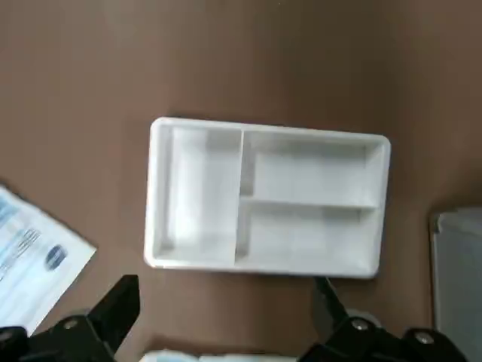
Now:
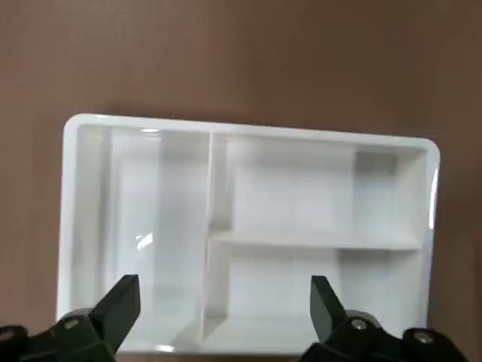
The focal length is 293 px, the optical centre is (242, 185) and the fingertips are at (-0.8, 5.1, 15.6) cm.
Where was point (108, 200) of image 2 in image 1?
[171, 174]
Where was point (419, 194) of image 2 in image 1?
[378, 171]
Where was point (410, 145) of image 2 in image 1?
[372, 140]
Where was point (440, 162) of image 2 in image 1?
[391, 151]
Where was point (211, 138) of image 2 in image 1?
[242, 134]
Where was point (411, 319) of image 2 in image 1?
[370, 254]
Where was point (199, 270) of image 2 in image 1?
[232, 220]
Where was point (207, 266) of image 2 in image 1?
[237, 218]
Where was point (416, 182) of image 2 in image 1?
[376, 164]
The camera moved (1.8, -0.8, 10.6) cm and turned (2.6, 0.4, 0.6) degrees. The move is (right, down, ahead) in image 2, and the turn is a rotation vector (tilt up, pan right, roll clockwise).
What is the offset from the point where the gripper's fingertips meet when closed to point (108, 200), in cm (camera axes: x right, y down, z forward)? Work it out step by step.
Same point in image 1: (171, 174)
Lens distortion: small
Without the rotation = (171, 174) rotated by (-2.6, -0.4, -0.6) degrees = (169, 188)
Shift in x = 169 - 108 = 61 px
Pixels from centre = 169 - 242 = -73 px
Depth = (focal length * move right - pixels from centre * move ahead) / shift = (293 * 1.8 - (-73) * 10.6) / 61 = (527.4 - (-773.8)) / 61 = 1301.2 / 61 = 21.3 cm
Right of the camera = (x - centre x) * depth / focal length = (108 - 242) * 21.3 / 293 = -9.7 cm
Down from the camera = (y - centre y) * depth / focal length = (200 - 185) * 21.3 / 293 = 1.1 cm
Offset = (right, down, depth) - fingertips = (-9.7, 1.1, 21.3) - (-0.8, 5.1, 15.6) = (-8.9, -4.0, 5.7) cm
Between the fingers? no
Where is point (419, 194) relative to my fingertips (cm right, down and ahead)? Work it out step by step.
Same point in image 1: (378, 171)
Lens distortion: small
Without the rotation = (378, 171) rotated by (-2.6, -0.4, -0.6) degrees = (375, 183)
Shift in x = 375 - 419 = -44 px
Pixels from centre = 375 - 242 = 133 px
Depth = (focal length * move right - pixels from centre * move ahead) / shift = (293 * 1.8 - 133 * 10.6) / (-44) = (527.4 - 1409.8) / (-44) = -882.4 / (-44) = 20.1 cm
Right of the camera ~ 12.3 cm
Down from the camera ~ 0.6 cm
Offset = (right, down, depth) - fingertips = (12.3, 0.6, 20.1) - (-0.8, 5.1, 15.6) = (13.1, -4.5, 4.5) cm
Between the fingers? no
